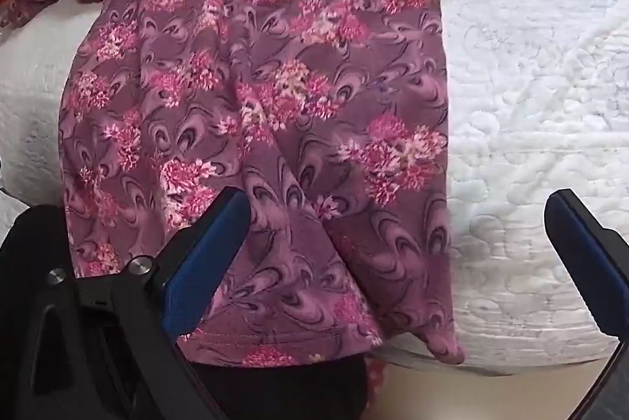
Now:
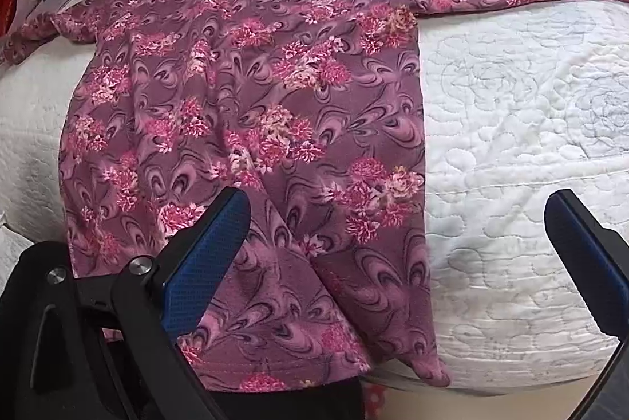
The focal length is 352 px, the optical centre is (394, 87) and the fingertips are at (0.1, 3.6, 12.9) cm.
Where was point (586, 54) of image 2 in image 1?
[609, 27]
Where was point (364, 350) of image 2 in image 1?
[375, 323]
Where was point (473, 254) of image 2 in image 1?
[495, 222]
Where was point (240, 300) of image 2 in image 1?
[246, 265]
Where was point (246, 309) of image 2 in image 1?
[254, 275]
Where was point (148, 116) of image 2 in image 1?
[155, 69]
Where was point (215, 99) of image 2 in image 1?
[227, 53]
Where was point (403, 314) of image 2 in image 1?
[421, 284]
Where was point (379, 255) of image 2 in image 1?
[397, 220]
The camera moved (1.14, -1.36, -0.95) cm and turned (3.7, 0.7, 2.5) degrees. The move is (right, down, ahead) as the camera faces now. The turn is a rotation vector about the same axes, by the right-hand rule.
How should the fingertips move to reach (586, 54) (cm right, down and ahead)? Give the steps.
Match in image 1: (609, 27)
Lens distortion: too large to triangulate
Estimated depth: about 28.4 cm
Right of the camera: about 17.5 cm
Down from the camera: about -3.0 cm
From the fingertips = (right, down, depth) - fingertips = (17.5, -3.0, 28.4) - (0.1, 3.6, 12.9) = (17.4, -6.6, 15.5) cm
Would closing now pinch that exact spot? no
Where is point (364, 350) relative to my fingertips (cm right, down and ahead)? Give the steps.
Match in image 1: (375, 323)
Lens distortion: too large to triangulate
Estimated depth: about 16.4 cm
Right of the camera: about -1.7 cm
Down from the camera: about 15.4 cm
From the fingertips = (right, down, depth) - fingertips = (-1.7, 15.4, 16.4) - (0.1, 3.6, 12.9) = (-1.8, 11.8, 3.5) cm
Would closing now pinch that exact spot? no
